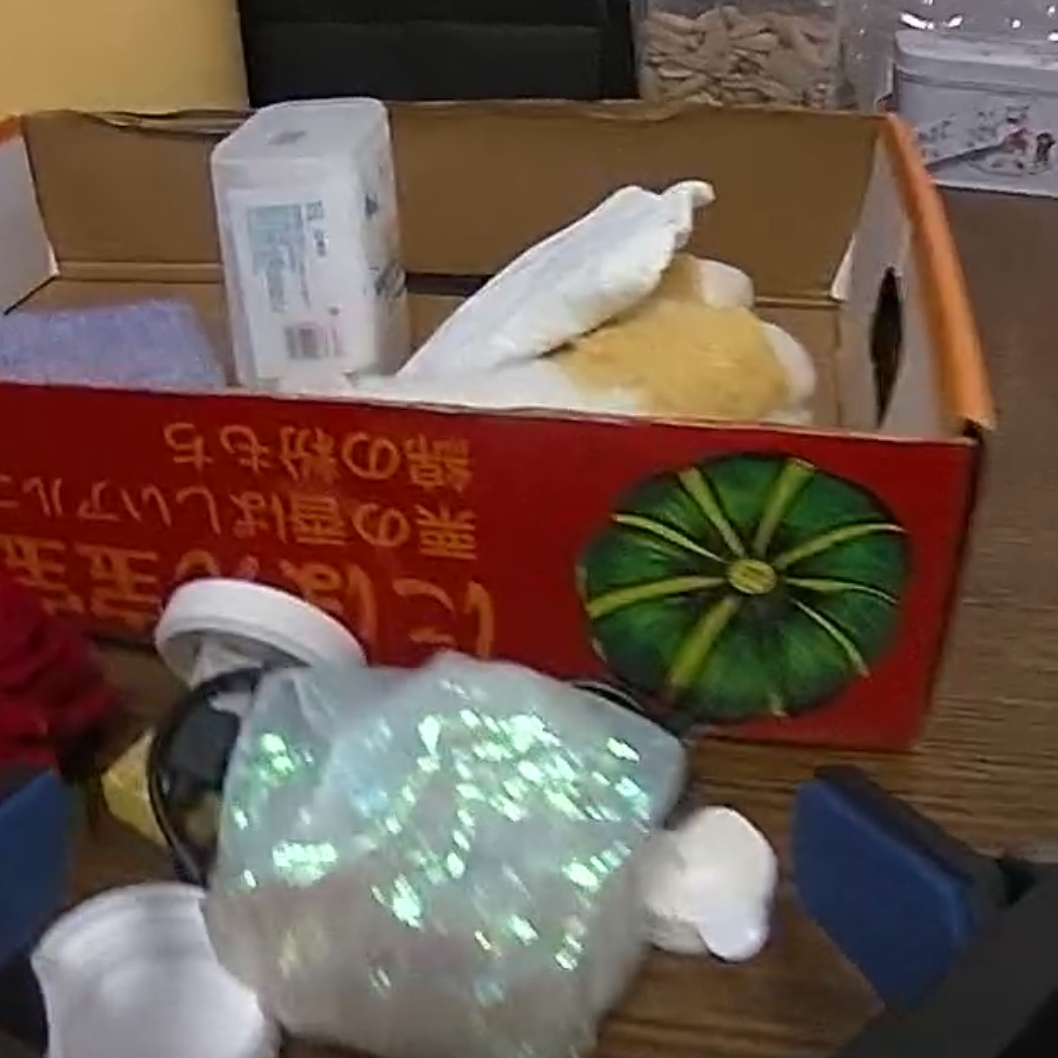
[request] Suppose two grippers wait at opposite side edges of the image. Which one, left or right, has the shorter reach to the white lid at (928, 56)? Answer in JSON.
[reply] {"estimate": "right"}
[request] To drag the cardboard box at (758, 577) toward the centre of the photo, which way should it be pulled, left or right? Answer in JSON.
[reply] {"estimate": "left"}
